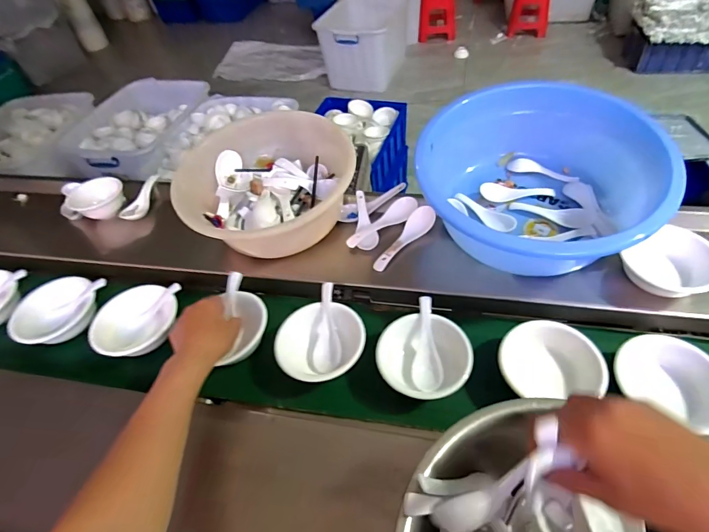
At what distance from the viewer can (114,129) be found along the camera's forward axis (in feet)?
6.960

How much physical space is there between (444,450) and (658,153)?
18.15 inches

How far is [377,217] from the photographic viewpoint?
0.643 metres

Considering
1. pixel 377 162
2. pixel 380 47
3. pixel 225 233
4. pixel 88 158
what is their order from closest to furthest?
1. pixel 225 233
2. pixel 377 162
3. pixel 88 158
4. pixel 380 47

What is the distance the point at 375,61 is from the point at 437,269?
233.1cm

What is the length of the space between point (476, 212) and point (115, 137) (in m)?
2.114

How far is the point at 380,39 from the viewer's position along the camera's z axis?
248.6cm

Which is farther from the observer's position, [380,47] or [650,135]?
[380,47]

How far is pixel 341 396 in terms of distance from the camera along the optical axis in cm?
50.1

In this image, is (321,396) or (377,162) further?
(377,162)

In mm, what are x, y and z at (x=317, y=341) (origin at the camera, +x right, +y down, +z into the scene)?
(-47, 100, 536)

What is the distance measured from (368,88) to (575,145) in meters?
2.338

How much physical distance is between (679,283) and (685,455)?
1.216 feet

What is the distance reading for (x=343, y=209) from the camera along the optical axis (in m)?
0.647

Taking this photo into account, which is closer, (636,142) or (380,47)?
(636,142)

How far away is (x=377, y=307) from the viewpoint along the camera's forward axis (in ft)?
1.875

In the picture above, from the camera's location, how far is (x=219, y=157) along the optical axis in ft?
2.188

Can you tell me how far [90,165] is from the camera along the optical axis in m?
1.944

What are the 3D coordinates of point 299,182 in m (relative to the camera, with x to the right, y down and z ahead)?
(-0.086, -0.135, 0.652)

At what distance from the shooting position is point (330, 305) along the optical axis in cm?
53.9

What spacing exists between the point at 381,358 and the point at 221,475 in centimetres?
23.0

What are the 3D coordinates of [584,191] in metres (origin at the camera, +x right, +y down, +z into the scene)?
(0.357, -0.116, 0.598)

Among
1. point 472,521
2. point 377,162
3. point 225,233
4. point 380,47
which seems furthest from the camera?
point 380,47
